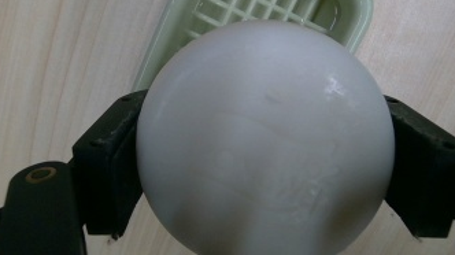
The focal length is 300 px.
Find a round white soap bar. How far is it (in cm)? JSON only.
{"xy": [266, 136], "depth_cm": 6.8}
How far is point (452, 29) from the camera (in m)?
0.155
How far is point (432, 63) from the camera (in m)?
0.158
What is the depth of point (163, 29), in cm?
13.9
